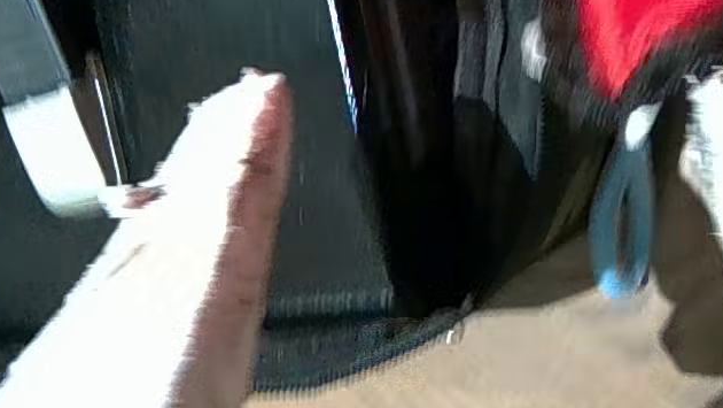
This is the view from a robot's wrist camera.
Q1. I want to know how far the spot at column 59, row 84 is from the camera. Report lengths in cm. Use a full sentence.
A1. From the look of it, the spot at column 59, row 84 is 19 centimetres from the camera.

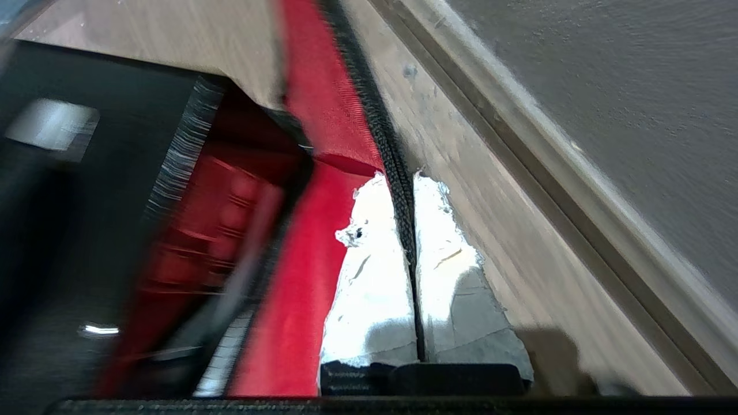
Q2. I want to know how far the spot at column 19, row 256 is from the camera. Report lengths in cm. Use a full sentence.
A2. From the look of it, the spot at column 19, row 256 is 19 centimetres from the camera.

